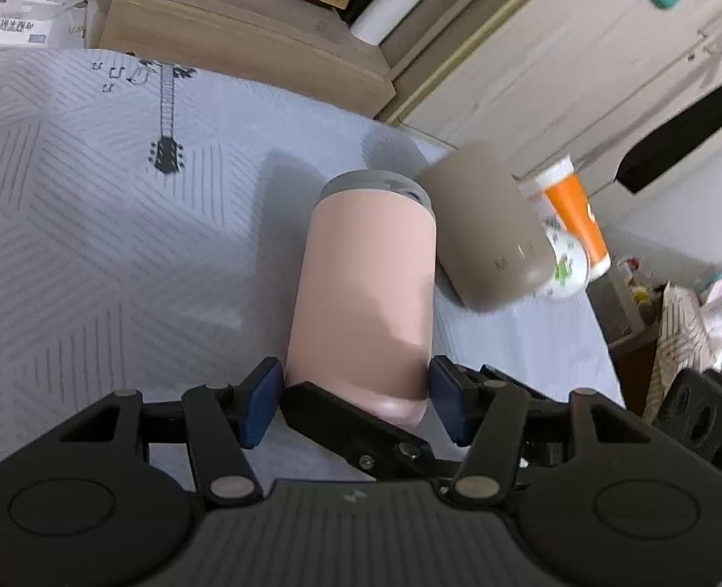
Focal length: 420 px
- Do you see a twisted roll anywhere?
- No.
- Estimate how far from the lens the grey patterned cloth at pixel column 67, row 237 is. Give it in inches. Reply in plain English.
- Roughly 5.6in.
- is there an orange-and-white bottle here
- Yes.
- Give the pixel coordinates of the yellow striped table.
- This image doesn't seem to have a yellow striped table in it.
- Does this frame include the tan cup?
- Yes.
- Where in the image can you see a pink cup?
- column 364, row 287
